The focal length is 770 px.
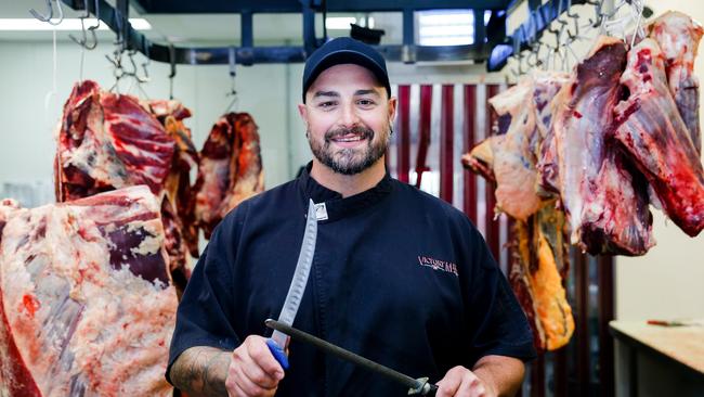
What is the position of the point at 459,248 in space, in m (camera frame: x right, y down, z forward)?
(0.30, 0.14, 2.13)

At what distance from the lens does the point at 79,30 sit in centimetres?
429

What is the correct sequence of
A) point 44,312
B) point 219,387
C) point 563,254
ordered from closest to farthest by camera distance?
point 219,387, point 44,312, point 563,254

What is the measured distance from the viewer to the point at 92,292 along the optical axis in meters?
2.29

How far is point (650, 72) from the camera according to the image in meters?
2.16

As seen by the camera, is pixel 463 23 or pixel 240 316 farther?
pixel 463 23

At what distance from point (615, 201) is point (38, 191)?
10.2 ft

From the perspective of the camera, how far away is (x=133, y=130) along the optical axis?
10.1 feet

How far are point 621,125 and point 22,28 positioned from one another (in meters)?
3.08

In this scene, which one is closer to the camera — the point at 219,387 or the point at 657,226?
the point at 219,387

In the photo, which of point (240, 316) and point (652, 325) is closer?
point (240, 316)

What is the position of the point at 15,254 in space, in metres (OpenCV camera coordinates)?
(-1.00, 0.17, 2.29)

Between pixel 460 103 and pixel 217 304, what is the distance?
2.60m

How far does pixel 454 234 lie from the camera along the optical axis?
214cm

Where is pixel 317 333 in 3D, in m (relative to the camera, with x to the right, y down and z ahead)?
(-0.09, 0.34, 1.92)

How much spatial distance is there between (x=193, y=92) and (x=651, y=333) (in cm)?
290

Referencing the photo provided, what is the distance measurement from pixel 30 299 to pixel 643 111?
71.3 inches

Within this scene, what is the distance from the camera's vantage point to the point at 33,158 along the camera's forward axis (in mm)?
4117

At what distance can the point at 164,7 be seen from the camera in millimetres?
3502

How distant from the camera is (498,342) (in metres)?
2.11

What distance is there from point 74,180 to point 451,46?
6.03 feet

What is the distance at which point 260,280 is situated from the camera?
2.00 metres

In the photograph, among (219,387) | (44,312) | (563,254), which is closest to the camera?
(219,387)
